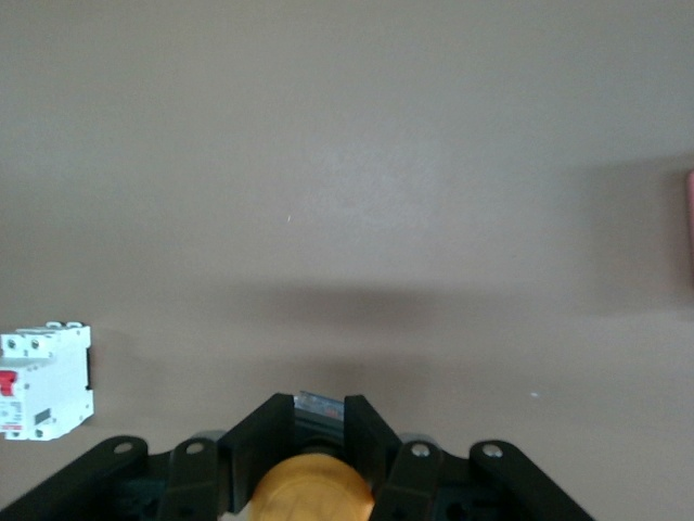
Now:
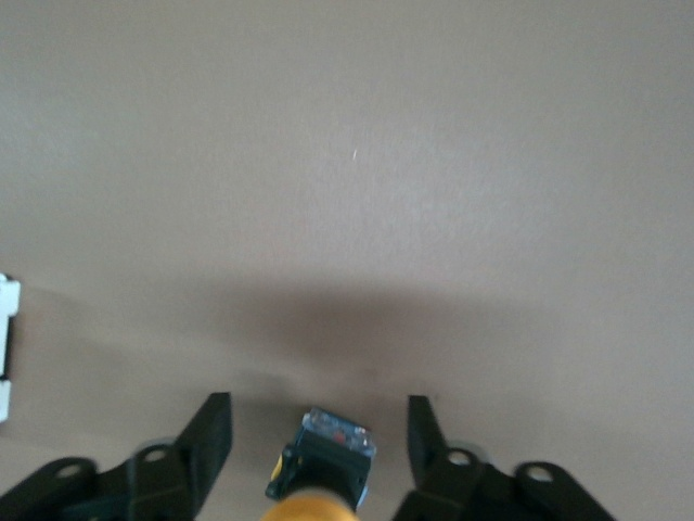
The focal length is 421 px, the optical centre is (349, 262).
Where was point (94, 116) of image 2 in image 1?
[123, 214]
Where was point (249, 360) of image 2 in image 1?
[242, 357]
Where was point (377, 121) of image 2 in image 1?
[301, 195]
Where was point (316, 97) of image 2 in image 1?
[260, 185]
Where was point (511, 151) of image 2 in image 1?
[387, 204]
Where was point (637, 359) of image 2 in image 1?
[484, 325]
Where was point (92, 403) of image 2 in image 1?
[146, 397]
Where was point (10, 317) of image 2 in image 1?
[87, 349]
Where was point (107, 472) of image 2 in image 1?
on the gripper
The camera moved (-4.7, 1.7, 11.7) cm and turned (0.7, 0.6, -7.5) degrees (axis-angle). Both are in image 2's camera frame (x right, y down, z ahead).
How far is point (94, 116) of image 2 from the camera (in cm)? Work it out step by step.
Match in image 1: (123, 214)
Lens distortion: small
Corrected for the turn = (123, 214) rotated by (-0.7, -0.6, 7.5) degrees = (126, 189)
Disparity in y = 189 - 116 = 73 px
Pixels from centre = 189 - 262 = -73 px
Depth = (focal length * move down - pixels from centre * move ahead) / disparity = (421 * 1.7 - (-73) * 11.7) / 73 = (715.7 - (-854.1)) / 73 = 1569.8 / 73 = 21.5 cm
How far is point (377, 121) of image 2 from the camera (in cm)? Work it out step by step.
Match in image 1: (301, 195)
Lens distortion: small
Corrected for the turn = (301, 195) rotated by (-0.7, -0.6, 7.5) degrees = (305, 194)
Disparity in y = 194 - 121 = 73 px
Pixels from centre = 194 - 262 = -68 px
Depth = (focal length * move down - pixels from centre * move ahead) / disparity = (421 * 1.7 - (-68) * 11.7) / 73 = (715.7 - (-795.6)) / 73 = 1511.3 / 73 = 20.7 cm
